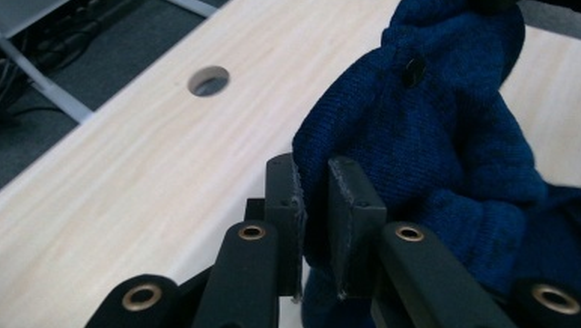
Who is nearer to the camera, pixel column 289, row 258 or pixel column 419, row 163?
Pixel column 289, row 258
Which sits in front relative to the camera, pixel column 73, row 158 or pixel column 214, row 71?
Pixel column 73, row 158
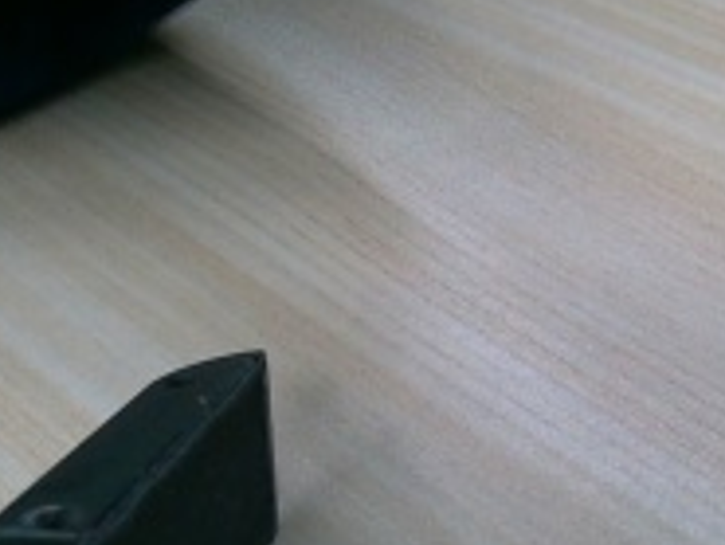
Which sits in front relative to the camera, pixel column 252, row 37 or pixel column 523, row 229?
Pixel column 523, row 229
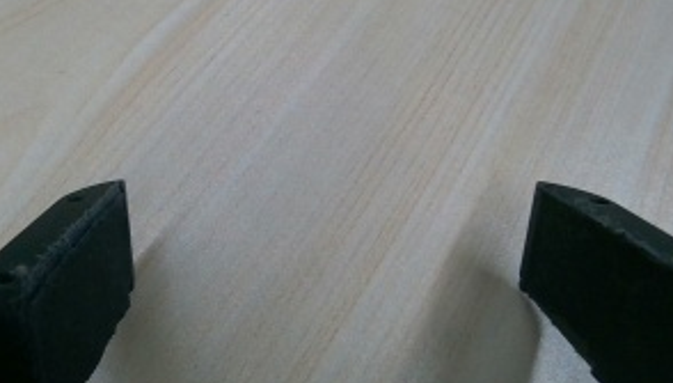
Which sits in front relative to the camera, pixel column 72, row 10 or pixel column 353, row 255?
Pixel column 353, row 255
